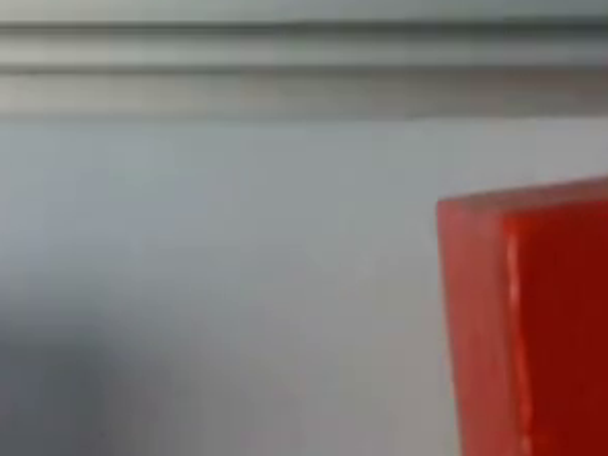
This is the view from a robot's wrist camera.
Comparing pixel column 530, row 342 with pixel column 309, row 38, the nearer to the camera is pixel column 530, row 342.
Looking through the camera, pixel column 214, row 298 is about 0.15 metres away.
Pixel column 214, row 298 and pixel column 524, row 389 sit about 0.07 metres from each other.
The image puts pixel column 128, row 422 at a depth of 0.16 metres.
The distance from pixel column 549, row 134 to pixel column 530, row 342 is 0.07 metres.
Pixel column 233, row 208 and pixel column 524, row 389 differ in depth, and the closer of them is pixel column 524, row 389.
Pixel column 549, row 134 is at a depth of 0.15 metres.
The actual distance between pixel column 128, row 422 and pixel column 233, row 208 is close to 0.03 metres.
